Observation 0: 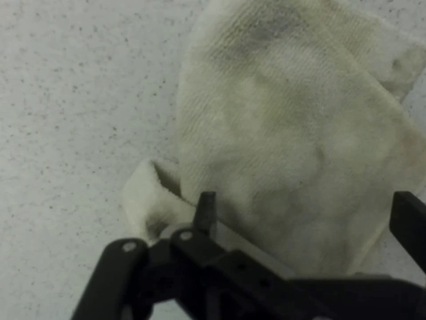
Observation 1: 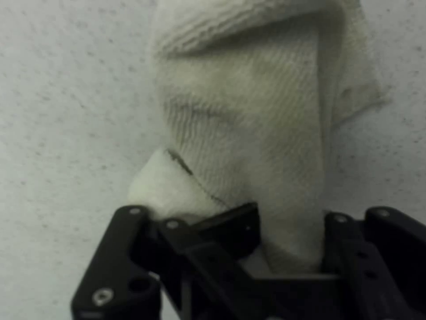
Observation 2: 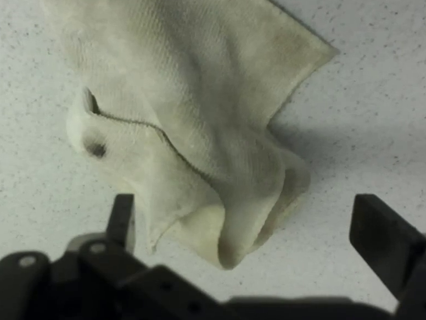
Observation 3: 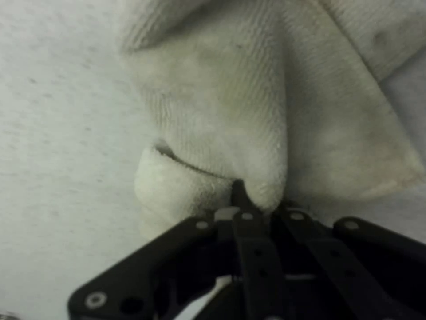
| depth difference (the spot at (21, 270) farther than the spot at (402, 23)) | 16.0 cm |
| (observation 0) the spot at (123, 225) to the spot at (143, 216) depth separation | 5.4 cm |
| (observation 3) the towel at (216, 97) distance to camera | 14.2 cm |
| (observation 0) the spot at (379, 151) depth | 17.7 cm |
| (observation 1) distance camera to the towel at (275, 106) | 12.7 cm |
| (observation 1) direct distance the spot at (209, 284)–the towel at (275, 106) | 7.1 cm |
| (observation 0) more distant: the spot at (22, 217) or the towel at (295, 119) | The spot at (22, 217) |
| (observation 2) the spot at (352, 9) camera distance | 22.0 cm |
